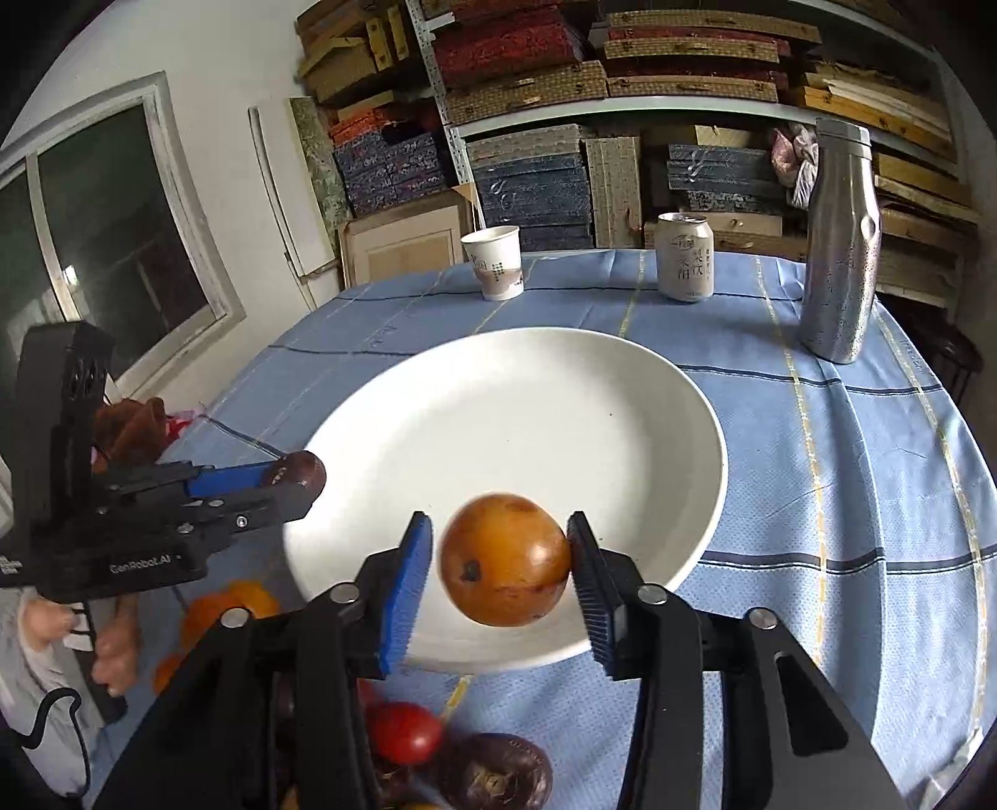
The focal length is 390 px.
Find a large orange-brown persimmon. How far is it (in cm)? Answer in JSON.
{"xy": [503, 552], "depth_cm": 9.6}
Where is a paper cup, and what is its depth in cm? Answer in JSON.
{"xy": [493, 248], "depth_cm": 41.3}
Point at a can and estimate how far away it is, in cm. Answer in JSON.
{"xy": [683, 237], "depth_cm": 31.5}
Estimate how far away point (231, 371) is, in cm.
113.3
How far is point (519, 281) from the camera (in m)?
0.455
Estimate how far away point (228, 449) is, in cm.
34.3
